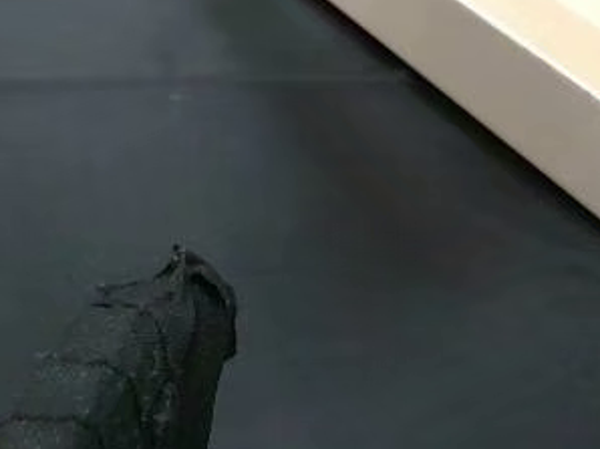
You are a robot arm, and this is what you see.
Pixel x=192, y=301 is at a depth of 9.3 cm.
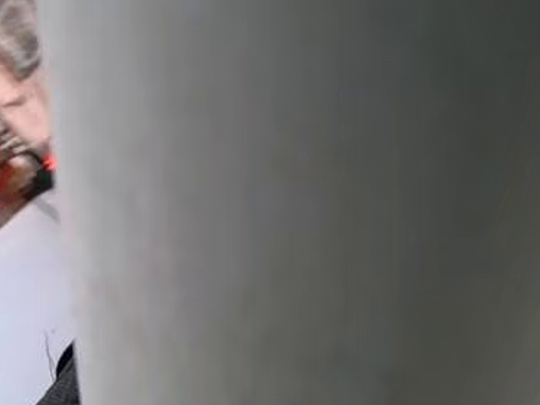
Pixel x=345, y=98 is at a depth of 4.3 cm.
